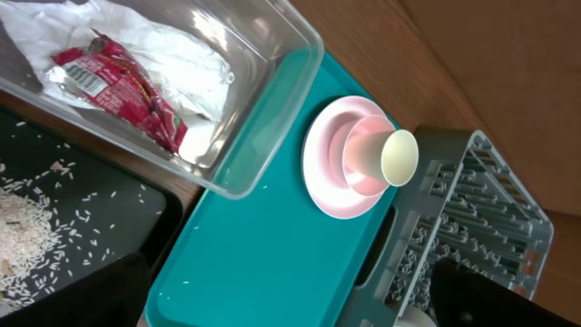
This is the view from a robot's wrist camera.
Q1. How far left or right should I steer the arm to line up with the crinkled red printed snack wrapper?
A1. left 15.4 cm

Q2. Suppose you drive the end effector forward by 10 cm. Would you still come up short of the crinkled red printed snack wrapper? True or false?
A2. true

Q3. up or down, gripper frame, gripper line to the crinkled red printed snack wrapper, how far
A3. up 2.9 cm

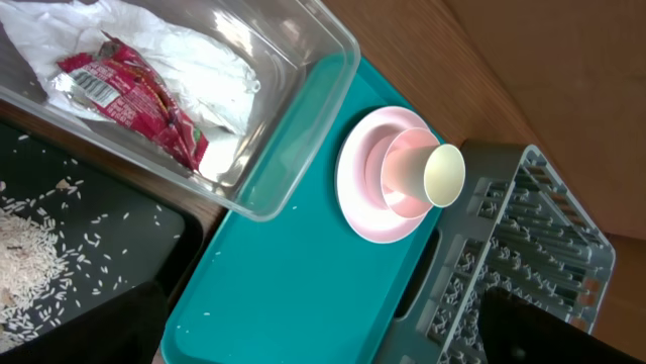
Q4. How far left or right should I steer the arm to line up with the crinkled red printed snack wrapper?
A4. left 15.5 cm

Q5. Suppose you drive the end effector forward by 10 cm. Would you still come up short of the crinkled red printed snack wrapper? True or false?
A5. true

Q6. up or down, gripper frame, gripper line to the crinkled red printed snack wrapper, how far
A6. up 3.2 cm

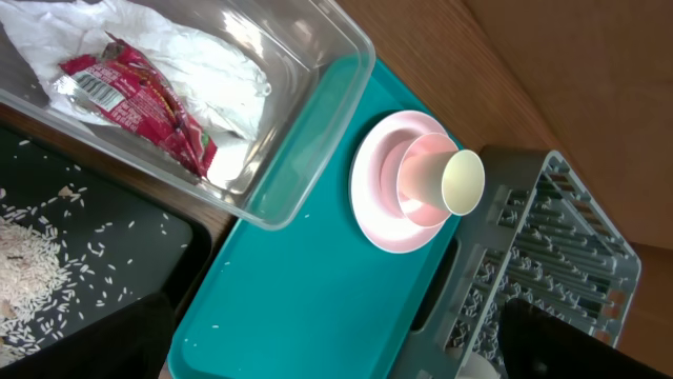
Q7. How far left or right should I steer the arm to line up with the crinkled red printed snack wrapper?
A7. left 15.5 cm

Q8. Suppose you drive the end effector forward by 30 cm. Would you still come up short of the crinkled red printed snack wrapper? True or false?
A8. false

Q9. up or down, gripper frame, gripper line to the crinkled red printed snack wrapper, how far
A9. up 3.2 cm

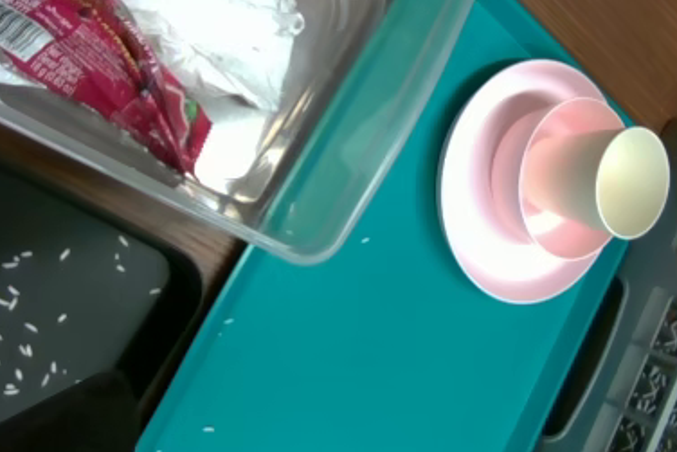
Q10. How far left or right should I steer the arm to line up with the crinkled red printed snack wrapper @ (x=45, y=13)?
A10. left 15.6 cm

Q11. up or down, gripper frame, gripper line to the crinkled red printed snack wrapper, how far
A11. up 3.4 cm

